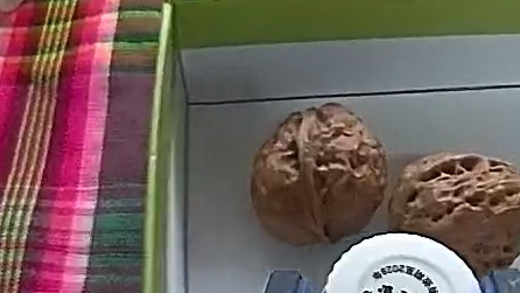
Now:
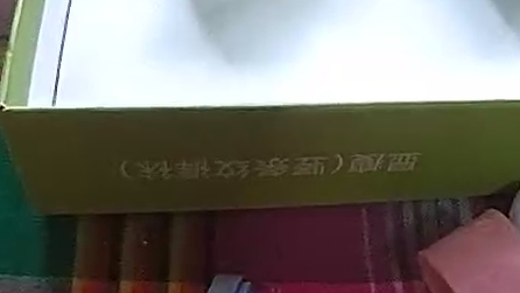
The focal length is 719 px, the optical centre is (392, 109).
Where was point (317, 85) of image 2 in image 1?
out of view
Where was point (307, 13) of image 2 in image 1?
out of view
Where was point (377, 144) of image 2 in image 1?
out of view
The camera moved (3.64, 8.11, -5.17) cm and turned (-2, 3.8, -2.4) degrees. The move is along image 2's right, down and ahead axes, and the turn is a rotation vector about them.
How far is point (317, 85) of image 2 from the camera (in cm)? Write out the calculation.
Match in image 1: out of view, so can't triangulate
Estimated depth: about 17.5 cm
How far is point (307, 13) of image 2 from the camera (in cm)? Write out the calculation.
Match in image 1: out of view, so can't triangulate
Estimated depth: about 18.9 cm
